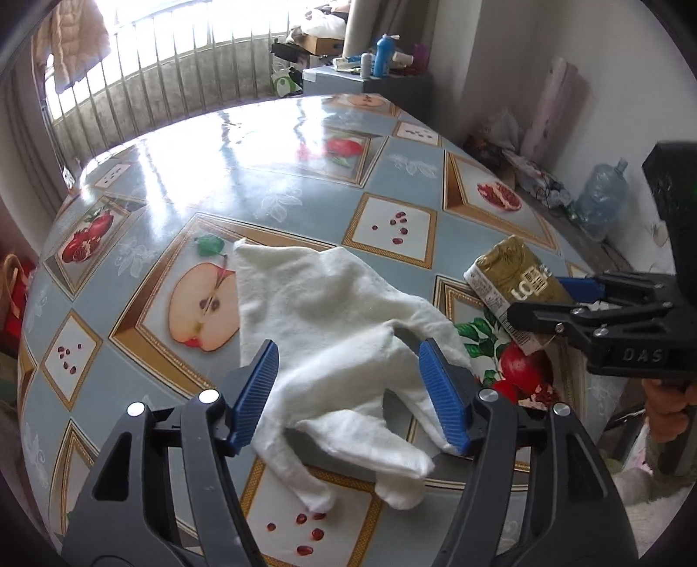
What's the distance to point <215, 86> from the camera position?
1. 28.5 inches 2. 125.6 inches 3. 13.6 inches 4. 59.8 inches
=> 4
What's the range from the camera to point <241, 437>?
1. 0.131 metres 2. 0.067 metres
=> 2
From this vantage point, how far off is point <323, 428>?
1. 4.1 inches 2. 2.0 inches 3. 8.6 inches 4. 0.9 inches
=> 1
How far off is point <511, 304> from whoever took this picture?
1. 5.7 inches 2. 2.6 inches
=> 1
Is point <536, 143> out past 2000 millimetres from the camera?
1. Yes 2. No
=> 2
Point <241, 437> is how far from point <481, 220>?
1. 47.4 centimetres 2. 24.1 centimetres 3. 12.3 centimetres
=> 2
